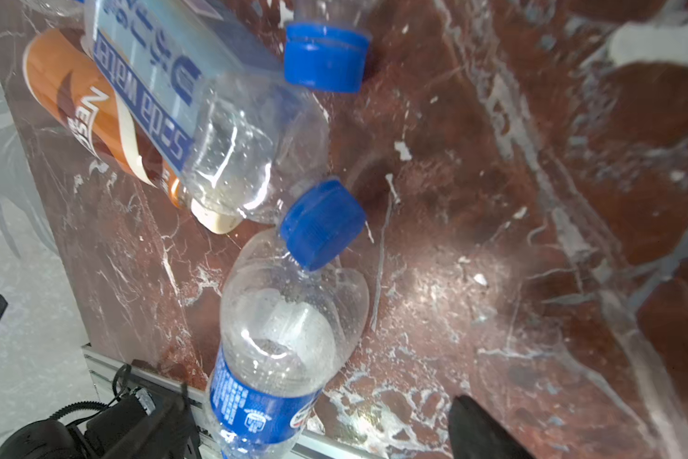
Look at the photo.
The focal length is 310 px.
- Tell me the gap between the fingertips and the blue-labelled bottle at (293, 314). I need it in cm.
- 3.1 cm
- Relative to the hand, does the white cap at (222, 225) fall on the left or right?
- left
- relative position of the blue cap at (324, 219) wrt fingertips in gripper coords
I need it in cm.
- 0.5 cm right; 4.0 cm up; 4.1 cm forward
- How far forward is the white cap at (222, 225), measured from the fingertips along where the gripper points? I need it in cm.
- 9.8 cm
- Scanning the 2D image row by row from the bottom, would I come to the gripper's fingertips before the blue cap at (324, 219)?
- yes
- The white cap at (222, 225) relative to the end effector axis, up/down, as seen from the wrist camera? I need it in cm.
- 1.1 cm up
